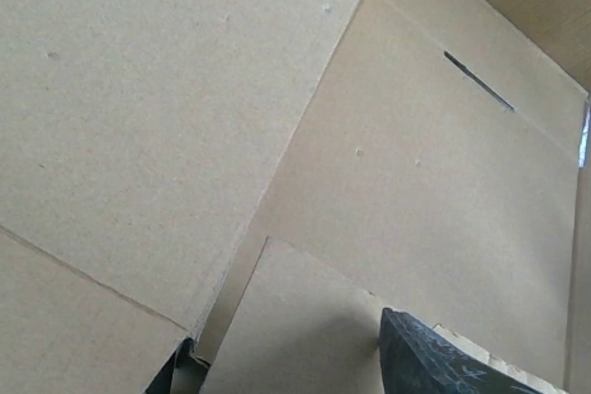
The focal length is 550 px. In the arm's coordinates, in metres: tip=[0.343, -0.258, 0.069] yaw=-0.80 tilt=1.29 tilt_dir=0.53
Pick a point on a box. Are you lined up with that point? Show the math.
Box: at (297, 364)
Spot straight below the gripper: (283, 324)
Gap right in the picture ≈ -0.005 m, after correcting for the viewing angle (in raw pixels, the point is right of the landing spot)
Gap up in the picture ≈ -0.012 m
Picture right, in the arm's axes = (cos(yaw), sin(yaw)) = (cos(-0.80), sin(-0.80)) = (0.697, -0.717)
Picture up, in the arm's axes = (-sin(yaw), cos(yaw)) = (0.717, 0.697)
Move = gap right · picture right + gap up · picture up = -0.005 · (0.697, -0.717) + (-0.012) · (0.717, 0.697) = (-0.012, -0.005) m
New position = tip + move = (0.343, -0.258) + (-0.012, -0.005) = (0.331, -0.263) m
Distance to move = √((-0.012)² + (-0.005)²) = 0.013 m
Lined up (within 0.02 m)? 0.013 < 0.02, so yes
